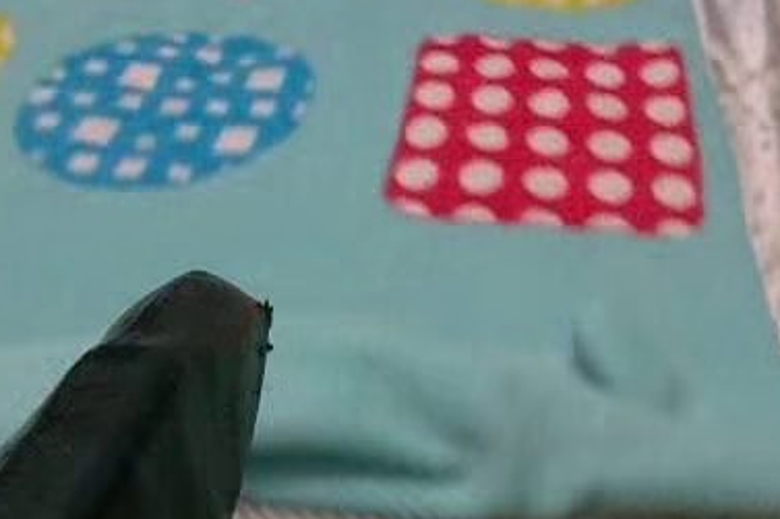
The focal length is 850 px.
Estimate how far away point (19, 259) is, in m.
0.317
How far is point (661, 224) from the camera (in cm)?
34.5
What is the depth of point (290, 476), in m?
0.247
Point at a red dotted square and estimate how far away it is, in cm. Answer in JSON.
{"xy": [524, 131], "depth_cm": 38.6}
